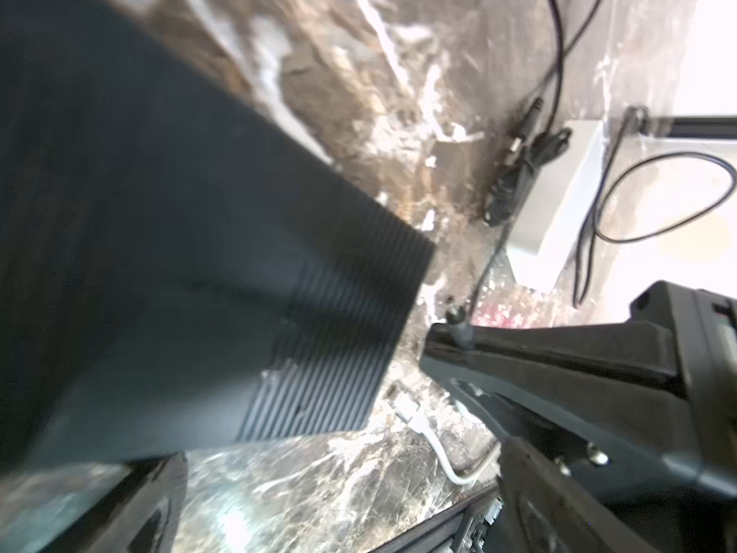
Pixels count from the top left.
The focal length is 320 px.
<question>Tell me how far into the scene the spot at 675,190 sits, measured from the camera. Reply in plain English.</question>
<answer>The spot at 675,190 has a depth from the camera of 0.723 m.</answer>
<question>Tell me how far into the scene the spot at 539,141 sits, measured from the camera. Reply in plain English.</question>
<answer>The spot at 539,141 has a depth from the camera of 0.192 m.</answer>
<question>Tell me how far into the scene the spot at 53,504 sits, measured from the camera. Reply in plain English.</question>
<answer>The spot at 53,504 has a depth from the camera of 0.071 m.</answer>
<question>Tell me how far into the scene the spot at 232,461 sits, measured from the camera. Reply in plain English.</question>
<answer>The spot at 232,461 has a depth from the camera of 0.109 m.</answer>
